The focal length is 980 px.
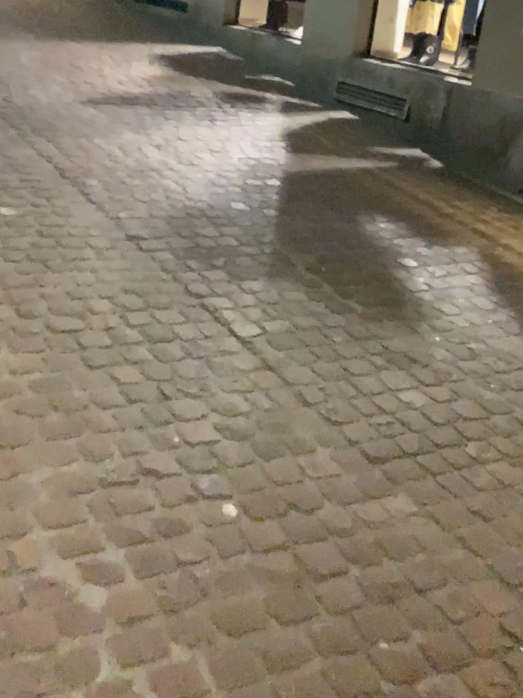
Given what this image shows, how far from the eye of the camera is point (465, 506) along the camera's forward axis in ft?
8.10

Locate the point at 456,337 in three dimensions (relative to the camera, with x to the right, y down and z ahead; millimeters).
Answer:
(693, -41, 3446)

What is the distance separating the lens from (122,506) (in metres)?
2.23

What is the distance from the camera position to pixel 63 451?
7.83 ft

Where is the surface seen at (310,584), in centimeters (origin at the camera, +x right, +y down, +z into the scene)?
(10, 50, 210)

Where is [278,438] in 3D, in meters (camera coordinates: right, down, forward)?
(0.05, 0.24, 2.62)

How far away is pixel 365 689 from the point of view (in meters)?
1.84

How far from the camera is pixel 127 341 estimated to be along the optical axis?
2965 millimetres

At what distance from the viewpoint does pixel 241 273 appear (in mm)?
3648

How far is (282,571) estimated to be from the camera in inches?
83.6

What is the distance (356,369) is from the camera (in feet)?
10.1

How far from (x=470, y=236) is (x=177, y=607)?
9.78 ft

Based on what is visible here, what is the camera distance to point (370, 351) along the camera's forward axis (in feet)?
10.6
